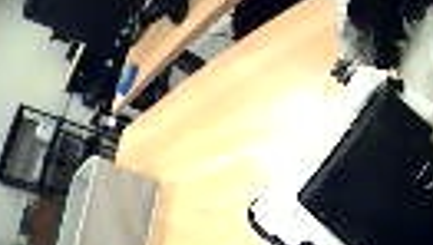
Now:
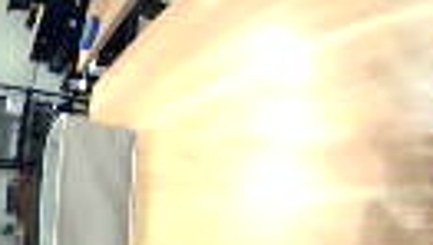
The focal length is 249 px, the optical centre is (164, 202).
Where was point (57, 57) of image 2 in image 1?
[92, 92]
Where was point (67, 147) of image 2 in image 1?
[94, 187]
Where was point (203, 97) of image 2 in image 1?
[226, 160]
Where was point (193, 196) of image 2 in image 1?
out of view
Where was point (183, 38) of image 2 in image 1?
[214, 99]
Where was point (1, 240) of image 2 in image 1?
out of view
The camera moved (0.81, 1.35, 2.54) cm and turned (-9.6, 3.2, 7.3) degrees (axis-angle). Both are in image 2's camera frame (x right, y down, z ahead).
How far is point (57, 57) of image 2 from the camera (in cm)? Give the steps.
Same point in image 1: (92, 92)
Lens distortion: too large to triangulate
Estimated depth ≈ 252.8 cm
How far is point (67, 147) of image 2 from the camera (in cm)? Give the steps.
Same point in image 1: (94, 187)
Lens distortion: too large to triangulate
Estimated depth ≈ 44.2 cm
